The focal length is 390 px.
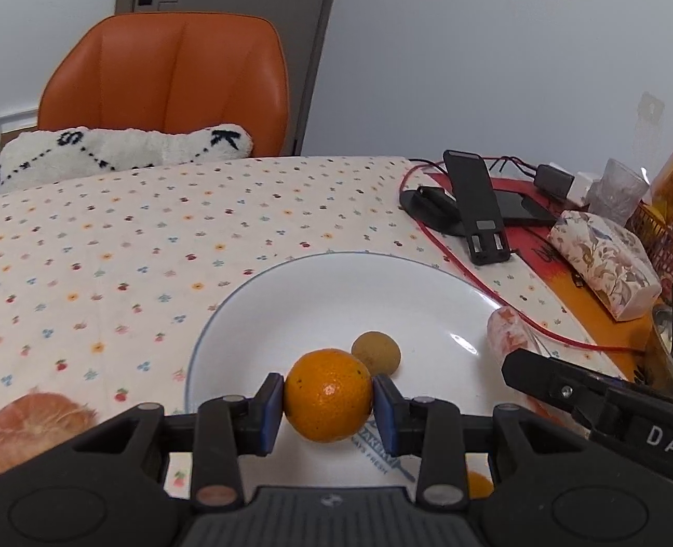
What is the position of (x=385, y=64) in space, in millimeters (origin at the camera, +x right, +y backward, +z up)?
(171, -1210, 733)

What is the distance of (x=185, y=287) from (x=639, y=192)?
1.917ft

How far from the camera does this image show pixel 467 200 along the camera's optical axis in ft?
1.164

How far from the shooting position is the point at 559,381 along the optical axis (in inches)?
5.16

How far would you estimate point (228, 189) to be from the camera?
358 mm

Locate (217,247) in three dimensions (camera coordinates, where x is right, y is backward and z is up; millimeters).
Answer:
(-91, -285, 21)

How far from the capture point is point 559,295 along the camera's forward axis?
34.8 centimetres

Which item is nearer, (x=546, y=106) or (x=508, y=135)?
(x=546, y=106)

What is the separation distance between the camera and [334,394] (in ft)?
0.437

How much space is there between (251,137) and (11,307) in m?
0.468

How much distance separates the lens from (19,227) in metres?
0.253

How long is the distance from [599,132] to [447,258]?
643 mm

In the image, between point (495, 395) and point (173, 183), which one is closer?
point (495, 395)

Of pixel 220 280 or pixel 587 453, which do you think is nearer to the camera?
pixel 587 453

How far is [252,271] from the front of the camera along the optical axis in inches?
10.70

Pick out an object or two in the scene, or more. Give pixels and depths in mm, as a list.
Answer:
- orange chair (169, 84): 602 mm
- white plate (314, 302): 226 mm
- small brown round fruit (377, 352): 202 mm
- phone stand (475, 211): 358 mm

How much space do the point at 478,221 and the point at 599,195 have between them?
28.6 cm

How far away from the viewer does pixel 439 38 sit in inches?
38.63
